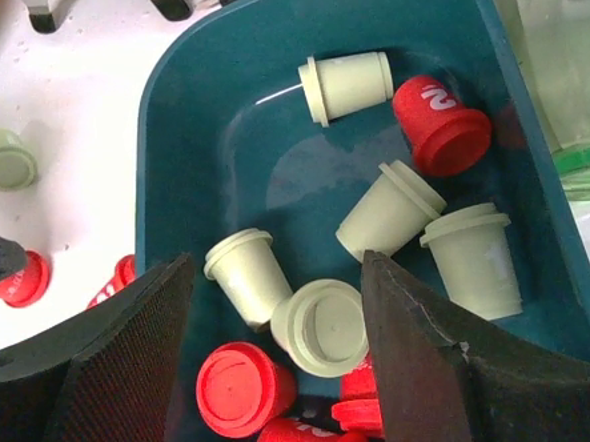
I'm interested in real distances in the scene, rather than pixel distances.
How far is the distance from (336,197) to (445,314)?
173mm

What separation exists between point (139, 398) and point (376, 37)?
8.70 inches

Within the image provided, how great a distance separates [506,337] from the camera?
0.088 metres

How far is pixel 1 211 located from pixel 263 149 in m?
0.205

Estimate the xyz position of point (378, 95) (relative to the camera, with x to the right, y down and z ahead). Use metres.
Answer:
(0.042, -0.063, 0.263)

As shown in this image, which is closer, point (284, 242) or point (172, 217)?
point (172, 217)

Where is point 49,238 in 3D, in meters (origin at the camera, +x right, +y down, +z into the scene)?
(-0.160, 0.012, 0.335)

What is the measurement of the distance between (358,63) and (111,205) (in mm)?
176

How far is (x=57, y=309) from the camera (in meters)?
0.313

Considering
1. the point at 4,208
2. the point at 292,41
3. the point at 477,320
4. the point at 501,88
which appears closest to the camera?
the point at 477,320

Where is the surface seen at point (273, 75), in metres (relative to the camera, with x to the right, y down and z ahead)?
(-0.012, -0.080, 0.286)

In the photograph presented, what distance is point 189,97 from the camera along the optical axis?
272mm

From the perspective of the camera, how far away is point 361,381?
0.677 feet

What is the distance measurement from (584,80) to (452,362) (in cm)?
14.8

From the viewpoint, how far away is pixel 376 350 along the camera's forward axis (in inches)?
5.20

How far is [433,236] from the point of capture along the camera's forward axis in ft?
0.702

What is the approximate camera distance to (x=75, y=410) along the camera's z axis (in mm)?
70

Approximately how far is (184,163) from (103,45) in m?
0.175

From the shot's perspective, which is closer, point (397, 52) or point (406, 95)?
point (406, 95)

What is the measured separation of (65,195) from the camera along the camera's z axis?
343mm

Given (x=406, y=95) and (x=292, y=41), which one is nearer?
(x=406, y=95)

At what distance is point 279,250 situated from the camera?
0.886 ft

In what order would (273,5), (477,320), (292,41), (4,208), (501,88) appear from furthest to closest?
(4,208)
(292,41)
(273,5)
(501,88)
(477,320)
